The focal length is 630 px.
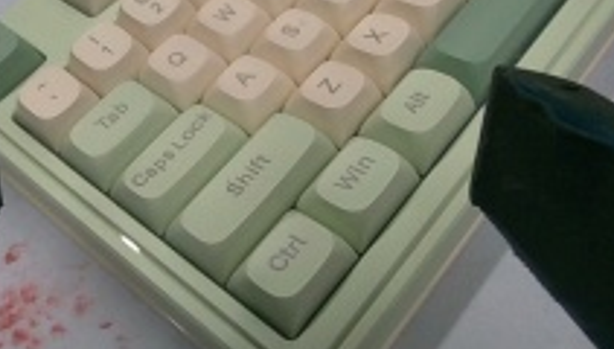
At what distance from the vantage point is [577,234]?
8.7 centimetres

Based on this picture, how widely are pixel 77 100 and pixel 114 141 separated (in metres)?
0.02

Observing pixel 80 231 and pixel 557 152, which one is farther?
pixel 80 231

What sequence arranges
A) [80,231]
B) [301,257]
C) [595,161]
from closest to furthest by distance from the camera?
1. [595,161]
2. [301,257]
3. [80,231]

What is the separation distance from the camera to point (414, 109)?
147 millimetres

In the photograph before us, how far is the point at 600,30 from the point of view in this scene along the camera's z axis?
16.8cm

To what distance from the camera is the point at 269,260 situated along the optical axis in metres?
0.13

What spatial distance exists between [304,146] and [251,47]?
0.122ft

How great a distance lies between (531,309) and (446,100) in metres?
0.05

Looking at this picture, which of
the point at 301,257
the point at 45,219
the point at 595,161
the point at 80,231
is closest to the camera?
the point at 595,161

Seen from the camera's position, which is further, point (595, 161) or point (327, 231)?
point (327, 231)

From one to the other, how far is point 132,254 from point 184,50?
2.16 inches

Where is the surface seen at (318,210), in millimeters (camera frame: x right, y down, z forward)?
(2, 8, 138)

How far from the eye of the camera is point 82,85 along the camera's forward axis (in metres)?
0.15

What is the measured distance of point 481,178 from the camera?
104 millimetres

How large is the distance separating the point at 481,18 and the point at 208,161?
75mm

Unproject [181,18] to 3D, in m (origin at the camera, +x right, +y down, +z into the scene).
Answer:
(-0.034, -0.042, 0.168)

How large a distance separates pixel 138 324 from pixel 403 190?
2.84 inches

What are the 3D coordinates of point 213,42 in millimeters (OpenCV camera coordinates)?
(-25, -35, 164)

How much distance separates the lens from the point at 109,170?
14.6cm

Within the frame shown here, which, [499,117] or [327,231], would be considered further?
[327,231]

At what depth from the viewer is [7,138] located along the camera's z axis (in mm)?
156

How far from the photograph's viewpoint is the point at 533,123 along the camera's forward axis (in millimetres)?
92
